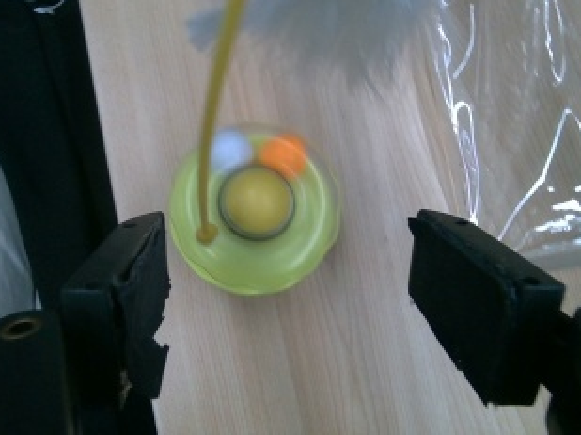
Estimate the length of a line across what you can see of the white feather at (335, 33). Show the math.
True size ≈ 10.8 cm
Edges: (249, 33), (407, 33)
Size in pixels = 407 - 249 = 158 px
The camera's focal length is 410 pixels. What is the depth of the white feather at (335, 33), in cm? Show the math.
Distance from the camera = focal length × true size / size in pixels = 410 × 10.8 / 158 = 28.0 cm
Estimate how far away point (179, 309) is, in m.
0.24
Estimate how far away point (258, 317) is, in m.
0.25
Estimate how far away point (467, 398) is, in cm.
25.1
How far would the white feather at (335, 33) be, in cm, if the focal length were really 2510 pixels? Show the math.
Distance from the camera = focal length × true size / size in pixels = 2510 × 10.8 / 158 = 171.6 cm
